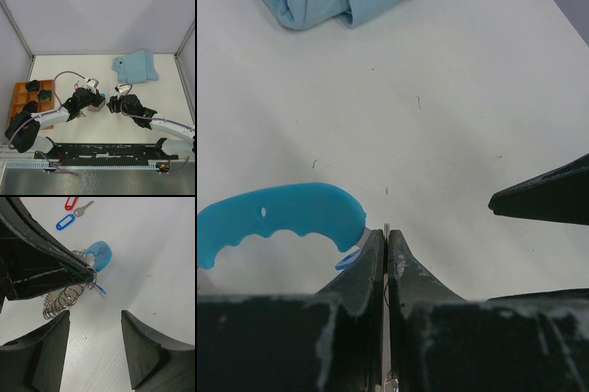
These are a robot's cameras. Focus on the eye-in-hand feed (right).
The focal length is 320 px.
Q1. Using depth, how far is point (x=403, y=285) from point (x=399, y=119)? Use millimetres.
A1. Close to 256 mm.

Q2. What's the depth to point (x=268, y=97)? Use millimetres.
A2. Roughly 272 mm from the viewpoint.

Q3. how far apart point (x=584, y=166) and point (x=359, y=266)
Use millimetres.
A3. That's roughly 107 mm.

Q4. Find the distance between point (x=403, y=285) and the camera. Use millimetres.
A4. Close to 84 mm.

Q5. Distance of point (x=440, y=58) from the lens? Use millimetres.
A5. Point (x=440, y=58) sits about 368 mm away.

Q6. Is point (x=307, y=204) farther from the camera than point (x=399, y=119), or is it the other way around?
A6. Point (x=399, y=119) sits farther back.

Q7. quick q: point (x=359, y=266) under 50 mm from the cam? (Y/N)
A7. N.

